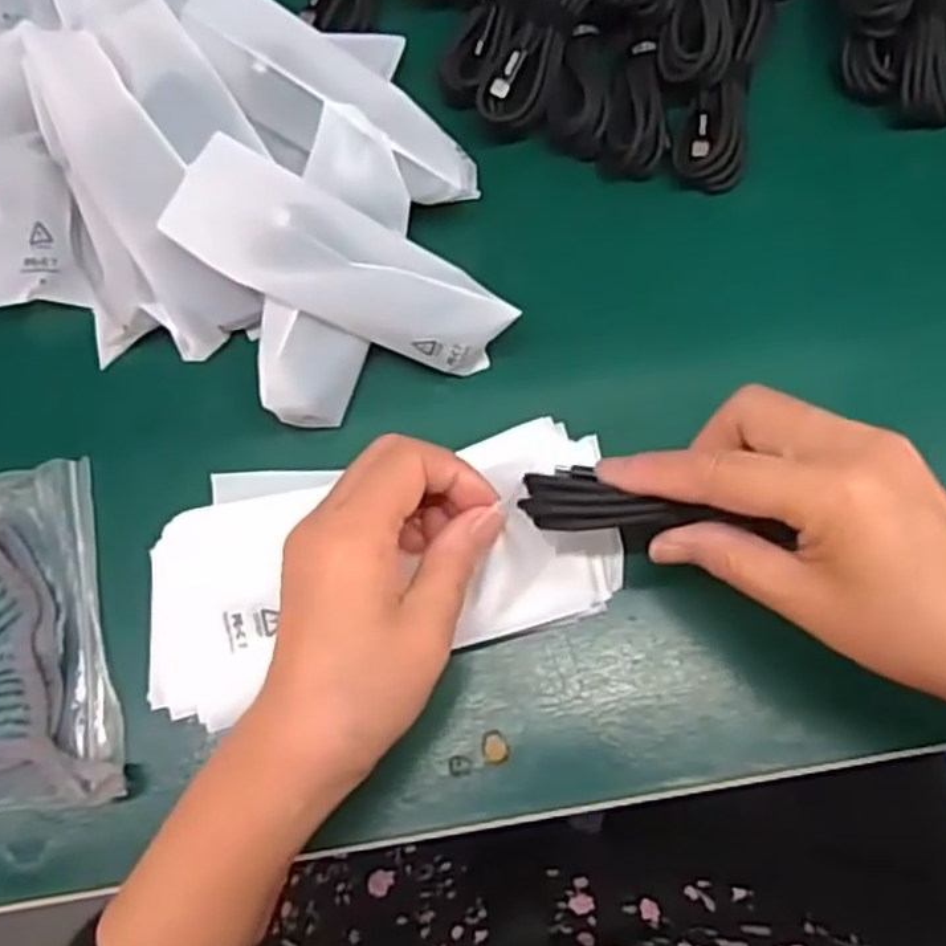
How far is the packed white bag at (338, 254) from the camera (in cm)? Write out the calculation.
Edges: (178, 186), (486, 357)
Physical span ≈ 15.4 cm
Span in the image = √((486 - 178)² + (357 - 186)²) = 352 px
Focal length ≈ 910 px
Depth = focal length · physical span / span in the image = 910 · 15.4 / 352 = 39.8 cm
